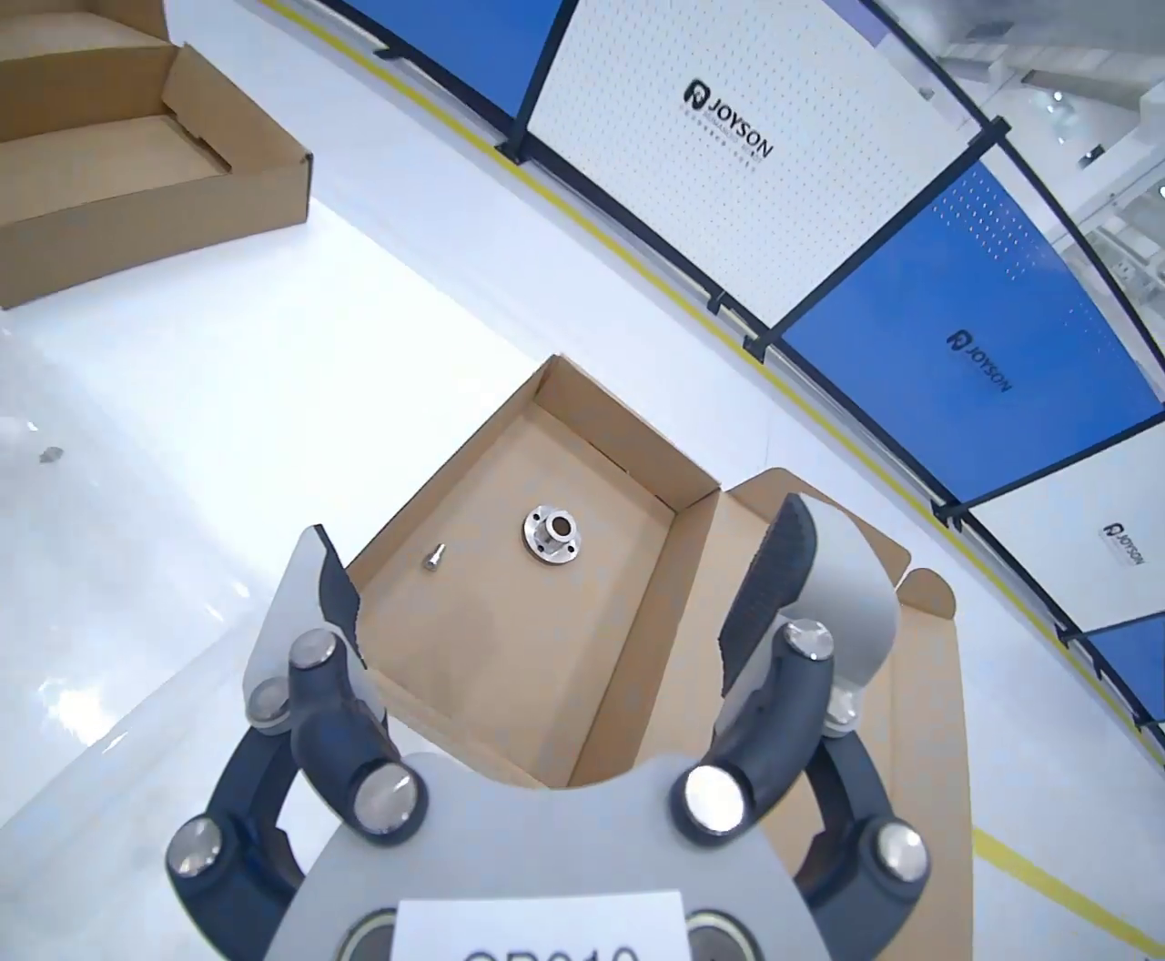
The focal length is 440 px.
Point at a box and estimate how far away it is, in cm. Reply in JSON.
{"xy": [590, 655], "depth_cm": 34.5}
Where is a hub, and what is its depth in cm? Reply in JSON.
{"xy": [548, 529], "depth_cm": 36.4}
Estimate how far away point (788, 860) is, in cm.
26.0
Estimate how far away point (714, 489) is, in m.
0.416
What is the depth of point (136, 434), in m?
0.277
